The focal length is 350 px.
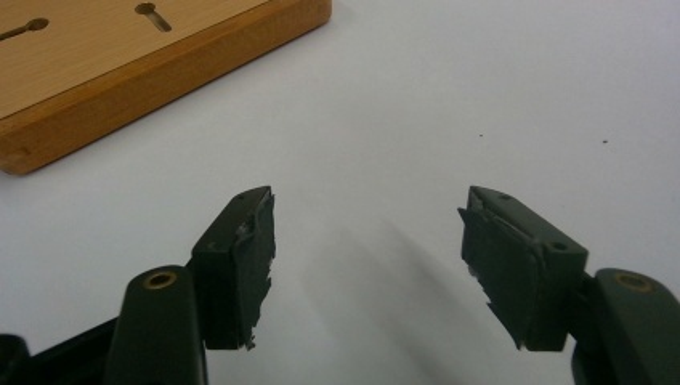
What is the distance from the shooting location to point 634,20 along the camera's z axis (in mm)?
203

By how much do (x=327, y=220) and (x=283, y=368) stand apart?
5.3 cm

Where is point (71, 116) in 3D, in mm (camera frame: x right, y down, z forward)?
(-107, -30, 137)

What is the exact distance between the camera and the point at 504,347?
0.11 m

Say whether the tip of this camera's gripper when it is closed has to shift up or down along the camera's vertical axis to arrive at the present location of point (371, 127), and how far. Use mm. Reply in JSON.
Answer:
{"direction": "up", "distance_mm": 36}

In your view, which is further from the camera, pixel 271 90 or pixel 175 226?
pixel 271 90

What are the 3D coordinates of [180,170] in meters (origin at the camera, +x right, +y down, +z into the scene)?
(-0.066, -0.009, 0.145)

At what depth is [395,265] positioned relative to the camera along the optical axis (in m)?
0.12

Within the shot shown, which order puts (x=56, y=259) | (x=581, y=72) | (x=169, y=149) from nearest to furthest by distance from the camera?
(x=56, y=259), (x=169, y=149), (x=581, y=72)

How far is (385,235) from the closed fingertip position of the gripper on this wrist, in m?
0.02

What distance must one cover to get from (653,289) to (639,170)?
11.6 cm

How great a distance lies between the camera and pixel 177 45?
153mm

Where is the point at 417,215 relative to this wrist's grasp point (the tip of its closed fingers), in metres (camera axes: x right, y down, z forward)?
(0.022, 0.003, 0.023)

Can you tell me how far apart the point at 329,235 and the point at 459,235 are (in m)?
0.05

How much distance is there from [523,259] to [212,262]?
0.201 ft

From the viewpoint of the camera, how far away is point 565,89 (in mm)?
173

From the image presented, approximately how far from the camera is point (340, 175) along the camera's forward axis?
14.4cm

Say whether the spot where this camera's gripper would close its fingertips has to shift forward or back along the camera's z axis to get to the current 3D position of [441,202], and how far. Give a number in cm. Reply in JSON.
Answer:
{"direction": "forward", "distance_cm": 2.6}

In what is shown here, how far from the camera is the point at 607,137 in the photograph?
15.7 cm

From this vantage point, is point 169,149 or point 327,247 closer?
point 327,247

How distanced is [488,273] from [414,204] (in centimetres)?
5.7

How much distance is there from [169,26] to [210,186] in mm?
80

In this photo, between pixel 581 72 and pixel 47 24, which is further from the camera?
pixel 581 72

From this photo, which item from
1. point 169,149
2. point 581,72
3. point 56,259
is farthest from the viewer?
point 581,72

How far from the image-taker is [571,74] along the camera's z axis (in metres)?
0.18

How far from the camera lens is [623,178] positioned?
14.5 centimetres

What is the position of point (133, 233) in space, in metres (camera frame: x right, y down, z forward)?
(-0.077, 0.015, 0.130)
